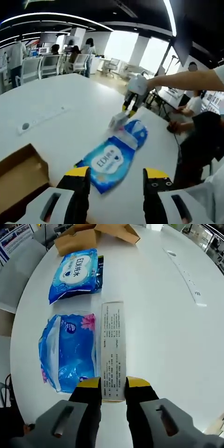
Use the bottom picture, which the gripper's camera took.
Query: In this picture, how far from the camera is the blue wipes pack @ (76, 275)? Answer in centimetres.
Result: It's roughly 17.5 cm from the lens.
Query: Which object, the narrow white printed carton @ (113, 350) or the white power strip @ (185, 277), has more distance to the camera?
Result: Farther: the white power strip
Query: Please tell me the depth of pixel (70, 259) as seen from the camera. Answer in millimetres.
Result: Looks like 196 mm.
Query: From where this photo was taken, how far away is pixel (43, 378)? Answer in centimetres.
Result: It's roughly 13.5 cm from the lens.
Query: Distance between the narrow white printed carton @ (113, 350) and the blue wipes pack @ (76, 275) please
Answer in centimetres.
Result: Close to 18.0 cm.
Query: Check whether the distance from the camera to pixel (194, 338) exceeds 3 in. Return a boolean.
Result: True
